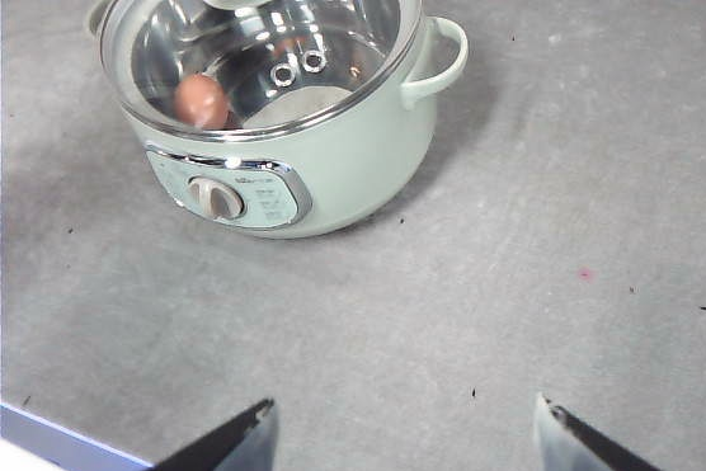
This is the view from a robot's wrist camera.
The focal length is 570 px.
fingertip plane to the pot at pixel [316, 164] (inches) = 11
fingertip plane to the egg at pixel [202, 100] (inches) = 14
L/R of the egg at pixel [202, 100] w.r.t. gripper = left
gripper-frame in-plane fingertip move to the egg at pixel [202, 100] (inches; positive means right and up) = -7, 2
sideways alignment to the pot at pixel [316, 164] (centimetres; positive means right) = -7
